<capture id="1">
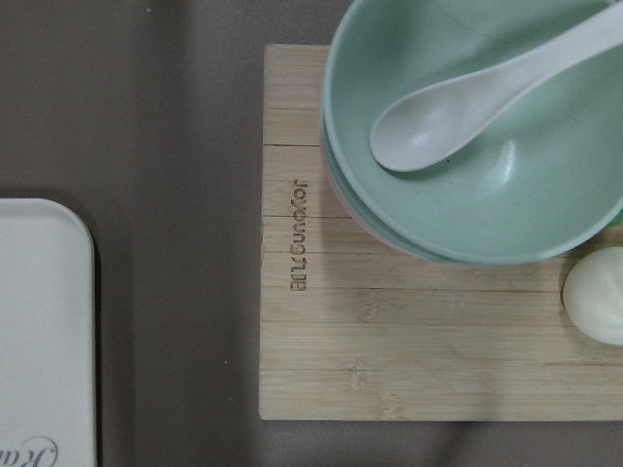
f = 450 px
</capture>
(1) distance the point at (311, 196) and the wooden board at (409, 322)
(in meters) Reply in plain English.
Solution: Measured point to point, the point at (311, 196) and the wooden board at (409, 322) are 0.104 metres apart.
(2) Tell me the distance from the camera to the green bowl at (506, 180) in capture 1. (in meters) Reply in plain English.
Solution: The green bowl at (506, 180) in capture 1 has a depth from the camera of 0.227 metres.
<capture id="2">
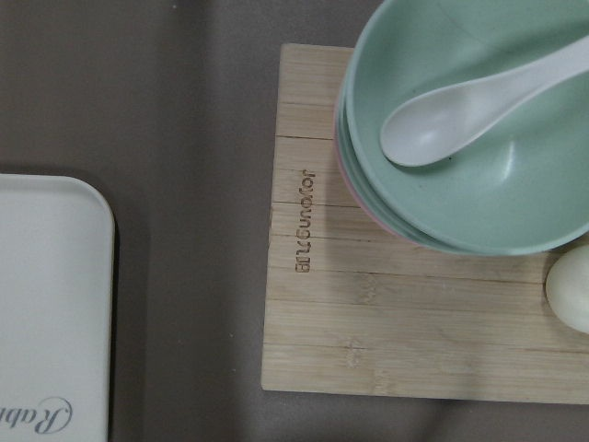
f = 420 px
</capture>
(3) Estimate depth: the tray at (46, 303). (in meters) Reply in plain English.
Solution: The range from the camera to the tray at (46, 303) is 0.301 metres.
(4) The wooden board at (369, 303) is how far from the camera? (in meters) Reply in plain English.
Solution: The wooden board at (369, 303) lies at roughly 0.298 metres from the camera.
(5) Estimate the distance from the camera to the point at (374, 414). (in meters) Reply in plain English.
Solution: The z-distance from the camera to the point at (374, 414) is 0.309 metres.
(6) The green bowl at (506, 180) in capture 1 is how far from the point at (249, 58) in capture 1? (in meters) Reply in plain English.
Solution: The real-world distance between the point at (249, 58) in capture 1 and the green bowl at (506, 180) in capture 1 is approximately 0.177 metres.
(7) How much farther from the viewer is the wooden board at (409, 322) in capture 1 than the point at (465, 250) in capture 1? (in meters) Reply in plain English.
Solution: The front-to-back separation from the point at (465, 250) in capture 1 back to the wooden board at (409, 322) in capture 1 is 0.107 metres.
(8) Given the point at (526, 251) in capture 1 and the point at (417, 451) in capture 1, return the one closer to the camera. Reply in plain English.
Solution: The nearer to the camera, of the point at (526, 251) in capture 1 and the point at (417, 451) in capture 1, is the point at (526, 251) in capture 1.
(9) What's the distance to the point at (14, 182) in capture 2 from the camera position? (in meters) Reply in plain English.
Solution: The camera is separated from the point at (14, 182) in capture 2 by 0.297 metres.
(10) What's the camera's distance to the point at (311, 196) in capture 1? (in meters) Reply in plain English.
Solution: Measured from the camera, the point at (311, 196) in capture 1 is 0.289 metres away.
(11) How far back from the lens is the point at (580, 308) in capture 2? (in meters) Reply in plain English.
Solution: The range from the camera to the point at (580, 308) in capture 2 is 0.275 metres.
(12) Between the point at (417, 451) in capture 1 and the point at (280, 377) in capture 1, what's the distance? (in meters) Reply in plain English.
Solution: The 3D distance between the point at (417, 451) in capture 1 and the point at (280, 377) in capture 1 comes to 0.106 metres.
